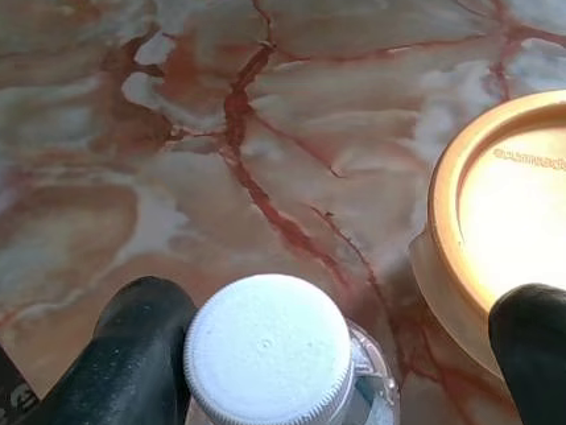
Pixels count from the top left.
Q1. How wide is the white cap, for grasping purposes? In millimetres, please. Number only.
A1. 28

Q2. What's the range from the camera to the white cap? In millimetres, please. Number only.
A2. 87

